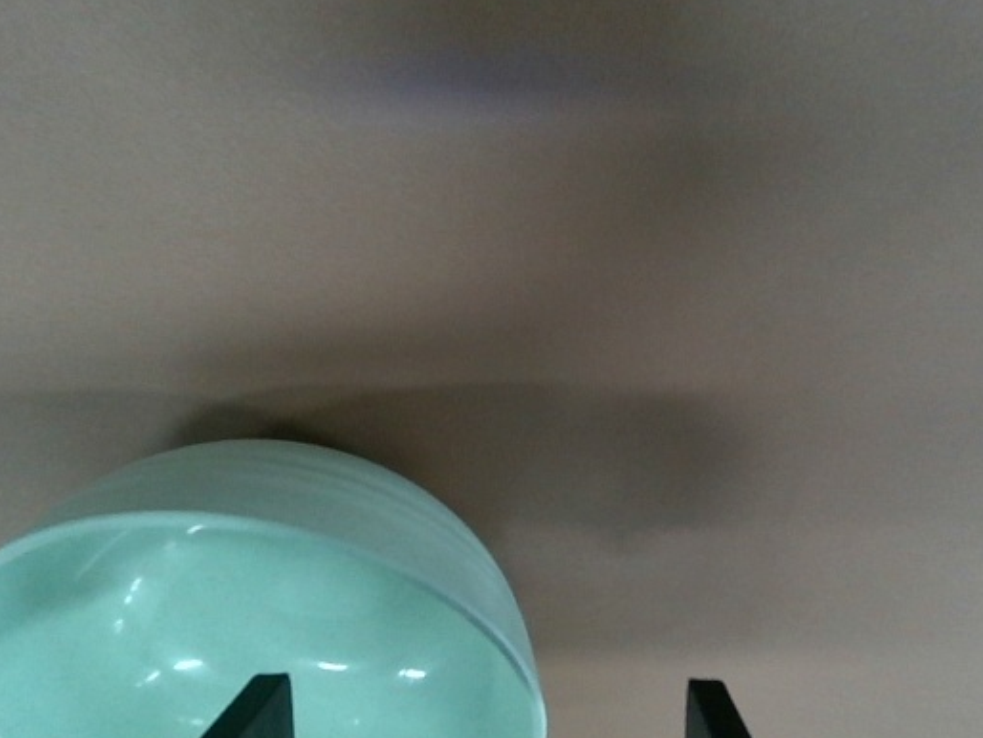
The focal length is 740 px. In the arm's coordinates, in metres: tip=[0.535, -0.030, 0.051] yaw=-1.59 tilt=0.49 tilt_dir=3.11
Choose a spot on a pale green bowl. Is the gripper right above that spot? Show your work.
Pale green bowl: pixel (222, 563)
Spot straight below the gripper: (504, 530)
Gap right in the image ≈ -0.080 m
Gap up in the image ≈ -0.006 m
Image right, in the arm's axes = (cos(yaw), sin(yaw)) = (cos(-1.59), sin(-1.59)) = (-0.019, -1.000)
Image up, in the arm's axes = (-sin(yaw), cos(yaw)) = (1.000, -0.019)
Move = gap right × image right + gap up × image up = -0.080 × (-0.019, -1.000) + (-0.006) × (1.000, -0.019) = (-0.004, 0.080) m
New position = tip + move = (0.535, -0.030) + (-0.004, 0.080) = (0.531, 0.050) m
Distance to move = √((-0.004)² + 0.080²) = 0.080 m
Lined up (within 0.02 m)? 0.080 ≥ 0.02, so no
